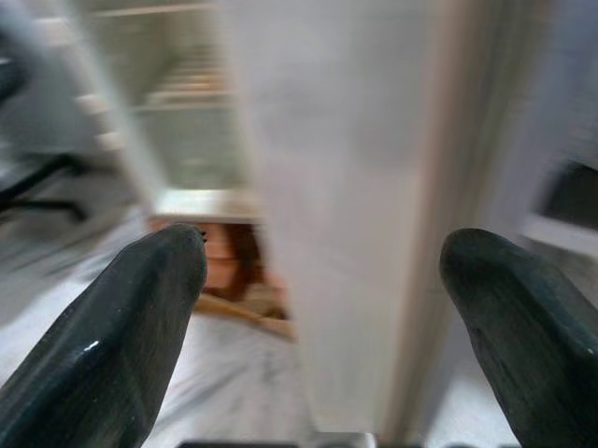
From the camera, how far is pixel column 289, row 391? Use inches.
32.1

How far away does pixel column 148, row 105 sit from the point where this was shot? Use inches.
31.7

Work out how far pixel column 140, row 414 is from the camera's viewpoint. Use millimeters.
67

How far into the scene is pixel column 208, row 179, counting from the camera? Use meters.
0.907

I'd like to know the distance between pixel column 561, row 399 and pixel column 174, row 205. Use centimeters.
90.6

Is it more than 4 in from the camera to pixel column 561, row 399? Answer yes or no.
No

